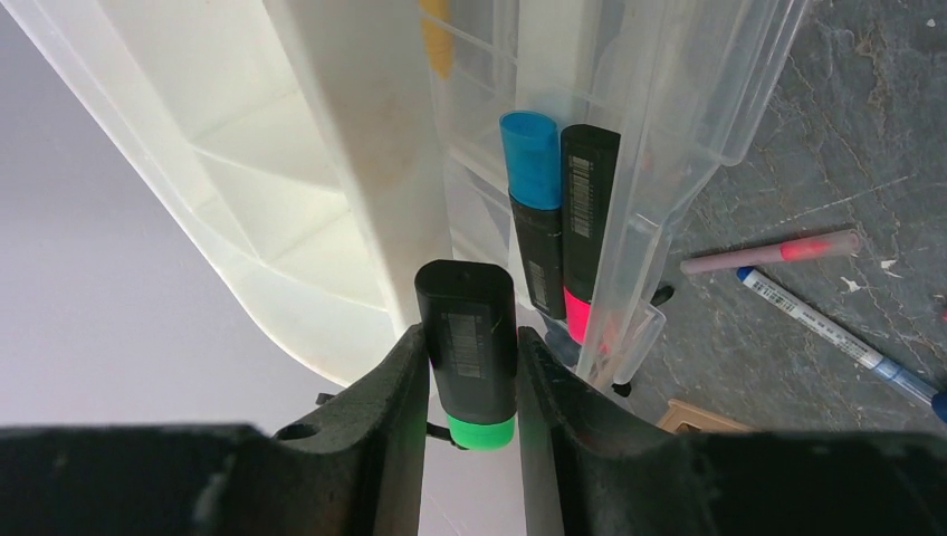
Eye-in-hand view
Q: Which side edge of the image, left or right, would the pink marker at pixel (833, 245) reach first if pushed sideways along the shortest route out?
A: right
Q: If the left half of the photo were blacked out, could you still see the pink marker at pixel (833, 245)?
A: yes
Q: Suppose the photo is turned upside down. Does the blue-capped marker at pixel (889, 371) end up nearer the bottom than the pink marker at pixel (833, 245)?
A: no
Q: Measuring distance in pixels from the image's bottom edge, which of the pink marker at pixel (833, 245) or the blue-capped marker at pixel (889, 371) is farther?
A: the pink marker
